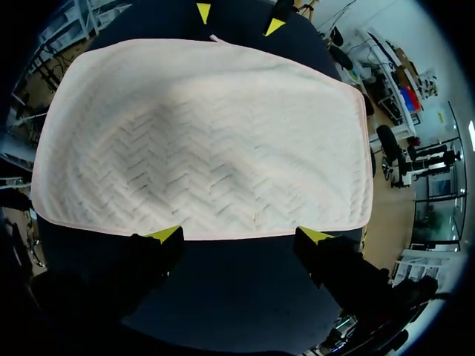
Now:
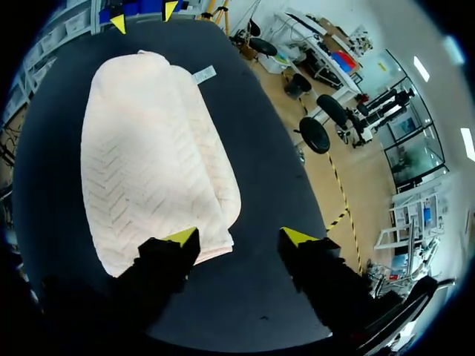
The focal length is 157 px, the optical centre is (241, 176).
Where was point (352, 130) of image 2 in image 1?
[396, 169]
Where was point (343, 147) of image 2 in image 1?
[382, 182]
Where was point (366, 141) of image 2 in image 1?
[404, 185]
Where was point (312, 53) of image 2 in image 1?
[382, 79]
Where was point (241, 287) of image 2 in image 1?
[284, 275]
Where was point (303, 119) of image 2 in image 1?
hidden
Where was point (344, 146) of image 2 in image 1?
[384, 181]
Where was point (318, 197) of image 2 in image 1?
hidden
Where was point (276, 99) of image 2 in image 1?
hidden
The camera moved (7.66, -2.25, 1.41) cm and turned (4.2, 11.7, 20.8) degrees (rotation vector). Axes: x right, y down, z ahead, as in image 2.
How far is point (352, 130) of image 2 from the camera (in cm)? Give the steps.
In image 1: (396, 169)
Lens distortion: too large to triangulate
Depth ≈ 202.7 cm
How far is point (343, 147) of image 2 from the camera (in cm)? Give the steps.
In image 1: (382, 182)
Lens distortion: too large to triangulate
Depth ≈ 177.3 cm
